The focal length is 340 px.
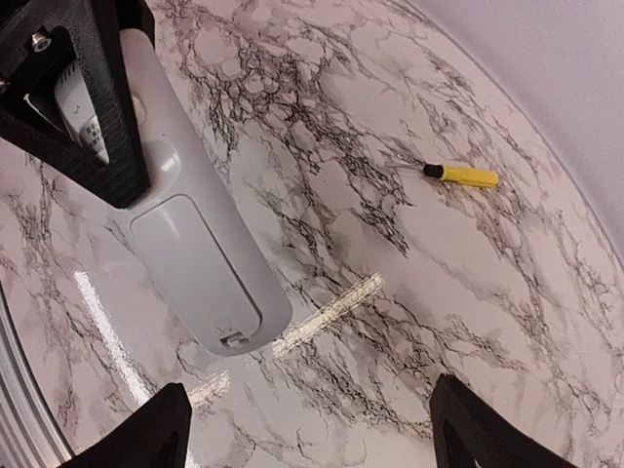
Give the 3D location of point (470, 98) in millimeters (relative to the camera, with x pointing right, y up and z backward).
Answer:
(235, 187, -411)

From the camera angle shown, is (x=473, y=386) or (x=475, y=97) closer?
(x=473, y=386)

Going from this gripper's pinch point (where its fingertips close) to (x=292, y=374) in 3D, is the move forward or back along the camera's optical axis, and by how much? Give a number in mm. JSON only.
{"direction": "forward", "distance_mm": 179}

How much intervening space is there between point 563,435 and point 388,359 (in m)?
0.27

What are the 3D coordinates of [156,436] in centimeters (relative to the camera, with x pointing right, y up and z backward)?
(-3.7, -5.2, -6.8)

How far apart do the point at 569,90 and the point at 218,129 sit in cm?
48.5

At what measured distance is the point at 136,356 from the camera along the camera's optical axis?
0.851 feet

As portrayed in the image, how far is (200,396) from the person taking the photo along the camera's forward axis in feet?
0.84

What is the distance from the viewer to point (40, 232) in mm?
280

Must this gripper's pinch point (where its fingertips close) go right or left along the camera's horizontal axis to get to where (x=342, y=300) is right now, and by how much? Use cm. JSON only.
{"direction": "right", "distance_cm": 3.3}

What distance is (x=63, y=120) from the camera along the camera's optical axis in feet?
0.32

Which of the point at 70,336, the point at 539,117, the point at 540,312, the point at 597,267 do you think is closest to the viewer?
the point at 70,336

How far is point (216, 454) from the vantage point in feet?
0.79

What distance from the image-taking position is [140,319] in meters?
0.27

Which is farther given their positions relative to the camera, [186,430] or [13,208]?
[13,208]

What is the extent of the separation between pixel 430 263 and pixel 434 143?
0.15 m

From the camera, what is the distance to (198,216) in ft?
0.37

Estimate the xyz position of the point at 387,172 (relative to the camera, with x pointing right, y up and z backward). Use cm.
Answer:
(8.9, 6.3, -35.0)

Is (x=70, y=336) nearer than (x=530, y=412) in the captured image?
Yes

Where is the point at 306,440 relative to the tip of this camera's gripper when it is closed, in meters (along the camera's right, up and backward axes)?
(0.000, -0.131, -0.161)

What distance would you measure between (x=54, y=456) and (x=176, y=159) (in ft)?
1.08

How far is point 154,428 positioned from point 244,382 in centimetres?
21.4

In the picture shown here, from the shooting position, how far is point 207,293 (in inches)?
4.77

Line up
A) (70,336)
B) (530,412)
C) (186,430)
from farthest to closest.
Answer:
(530,412)
(70,336)
(186,430)

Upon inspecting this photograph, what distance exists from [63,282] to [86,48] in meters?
0.28

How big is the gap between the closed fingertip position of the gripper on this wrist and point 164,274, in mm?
69

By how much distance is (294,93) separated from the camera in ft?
1.22
